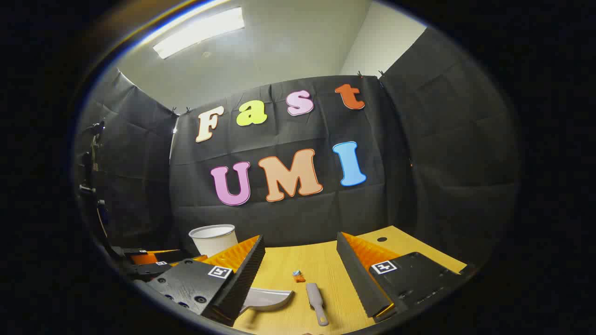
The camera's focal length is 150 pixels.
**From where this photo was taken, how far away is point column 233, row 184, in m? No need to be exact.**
1.03 metres, roughly.

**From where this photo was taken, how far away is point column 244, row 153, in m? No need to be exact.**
1.04 metres, roughly.

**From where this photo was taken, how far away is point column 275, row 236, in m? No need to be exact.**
0.97 metres, roughly.

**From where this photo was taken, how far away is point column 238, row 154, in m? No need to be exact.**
1.05 metres, roughly.

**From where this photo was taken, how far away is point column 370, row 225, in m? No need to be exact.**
0.93 metres, roughly.

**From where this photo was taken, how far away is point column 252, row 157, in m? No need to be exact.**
1.03 metres, roughly.

